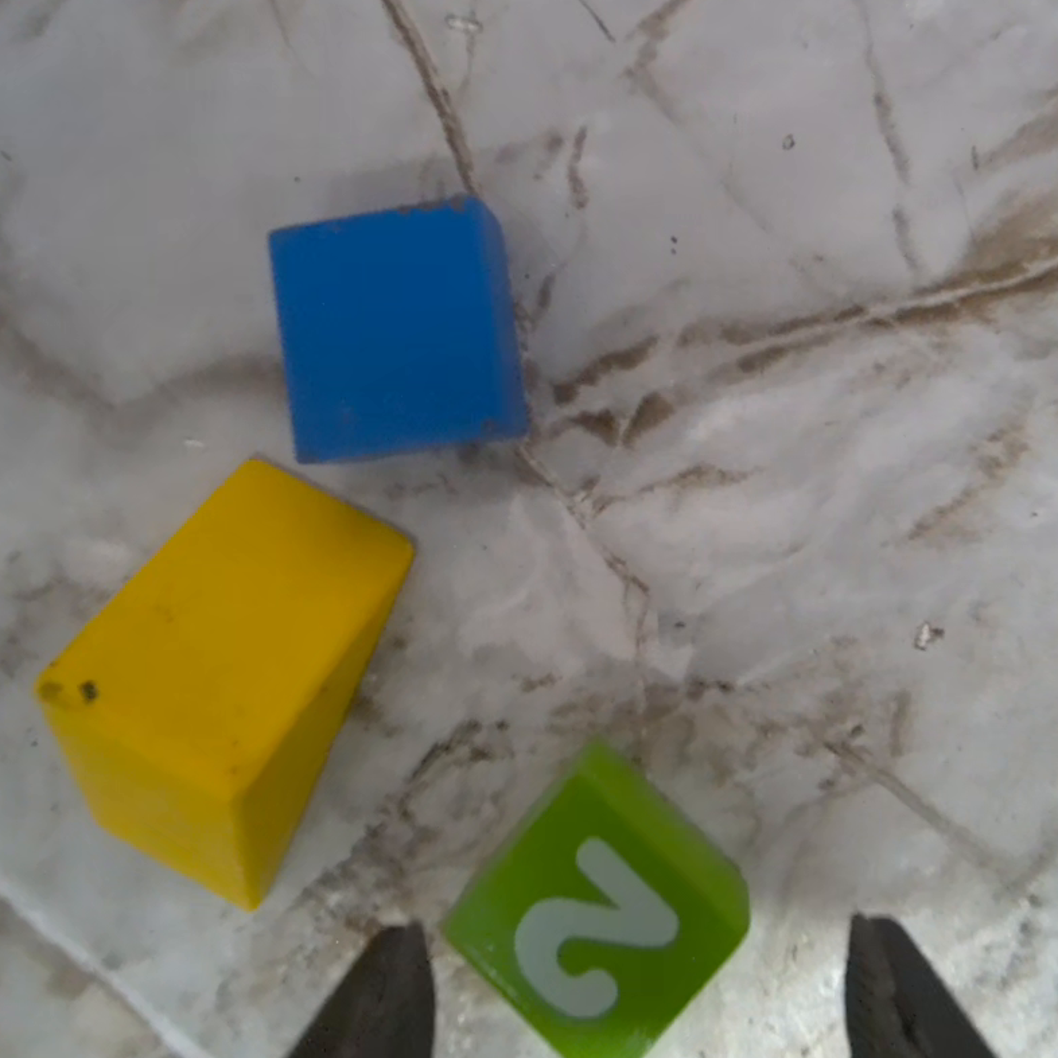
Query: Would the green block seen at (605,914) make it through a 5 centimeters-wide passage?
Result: Yes
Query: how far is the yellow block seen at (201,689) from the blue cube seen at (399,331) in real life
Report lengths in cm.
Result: Just about 4.9 centimeters.
